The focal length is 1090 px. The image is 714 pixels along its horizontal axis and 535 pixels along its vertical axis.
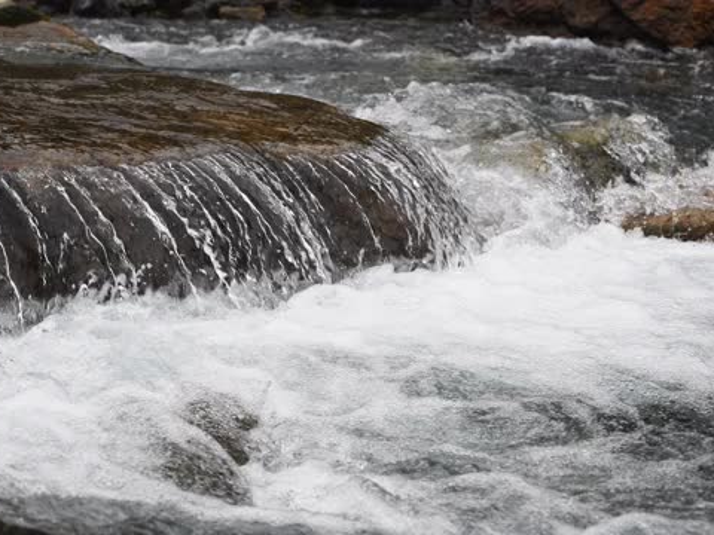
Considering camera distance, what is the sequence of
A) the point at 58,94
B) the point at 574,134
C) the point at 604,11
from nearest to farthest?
the point at 58,94, the point at 574,134, the point at 604,11

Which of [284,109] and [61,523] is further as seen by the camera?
[284,109]

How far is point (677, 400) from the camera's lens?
16.3 feet

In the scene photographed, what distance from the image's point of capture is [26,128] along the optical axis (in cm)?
602

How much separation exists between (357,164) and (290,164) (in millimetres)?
485

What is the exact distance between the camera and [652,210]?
7913 millimetres

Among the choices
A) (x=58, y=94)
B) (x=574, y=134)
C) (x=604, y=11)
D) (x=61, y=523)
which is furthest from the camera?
(x=604, y=11)

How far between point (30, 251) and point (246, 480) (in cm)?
193

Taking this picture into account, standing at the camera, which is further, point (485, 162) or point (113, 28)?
point (113, 28)

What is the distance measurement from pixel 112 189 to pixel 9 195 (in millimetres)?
538

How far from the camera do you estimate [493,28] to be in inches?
580

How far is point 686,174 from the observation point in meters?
8.66

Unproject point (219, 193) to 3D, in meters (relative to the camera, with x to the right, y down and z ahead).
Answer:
(-0.76, -0.41, 6.03)

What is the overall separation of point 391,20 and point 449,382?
11.8 metres

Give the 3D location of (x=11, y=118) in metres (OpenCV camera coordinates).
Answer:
(-1.96, -0.85, 6.17)

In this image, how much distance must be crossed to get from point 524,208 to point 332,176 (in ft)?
5.54

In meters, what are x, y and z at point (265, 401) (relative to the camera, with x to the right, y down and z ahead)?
(-0.39, 0.57, 4.67)

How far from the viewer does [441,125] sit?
8710mm

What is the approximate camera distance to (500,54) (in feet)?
42.4

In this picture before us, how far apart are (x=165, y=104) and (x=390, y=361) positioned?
274 cm

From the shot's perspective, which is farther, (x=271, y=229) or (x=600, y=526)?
(x=271, y=229)

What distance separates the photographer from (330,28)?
1490cm

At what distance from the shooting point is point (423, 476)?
4142 mm
